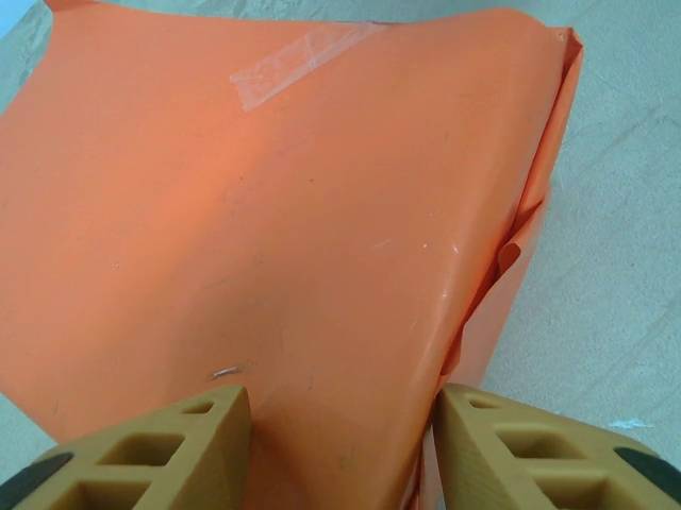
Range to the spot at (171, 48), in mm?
Estimated at 150mm.

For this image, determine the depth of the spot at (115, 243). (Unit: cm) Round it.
Its depth is about 13cm.

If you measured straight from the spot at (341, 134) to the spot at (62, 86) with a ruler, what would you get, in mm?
Around 130mm.

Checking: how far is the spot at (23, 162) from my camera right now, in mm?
Approximately 158mm.

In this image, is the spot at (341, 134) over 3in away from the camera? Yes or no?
Yes.

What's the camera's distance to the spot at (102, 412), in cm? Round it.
11cm or so.

